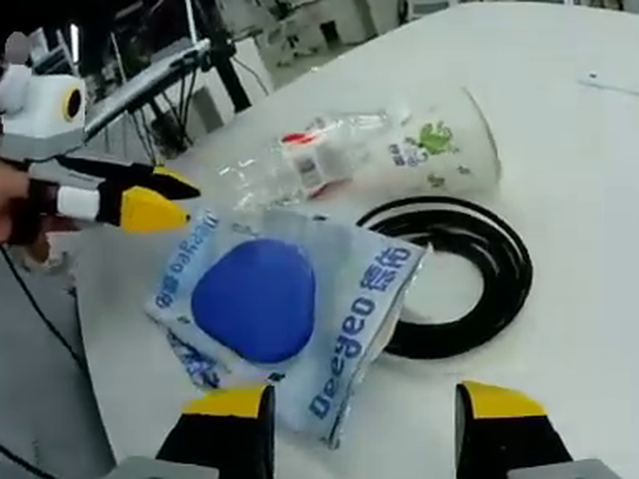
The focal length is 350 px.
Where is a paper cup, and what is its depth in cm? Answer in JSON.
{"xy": [440, 152], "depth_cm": 21.6}
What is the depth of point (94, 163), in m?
0.23
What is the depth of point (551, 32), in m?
0.51
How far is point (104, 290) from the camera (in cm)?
30.2
